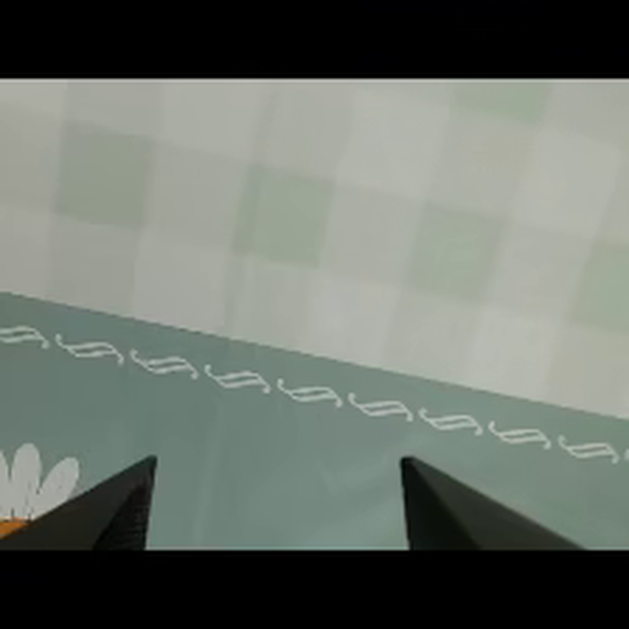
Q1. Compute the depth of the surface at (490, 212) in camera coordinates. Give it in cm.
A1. It's 29.7 centimetres away.

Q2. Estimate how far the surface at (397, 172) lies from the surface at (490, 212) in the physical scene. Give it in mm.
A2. About 47 millimetres apart.

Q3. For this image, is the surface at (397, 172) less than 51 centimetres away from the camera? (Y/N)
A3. Y

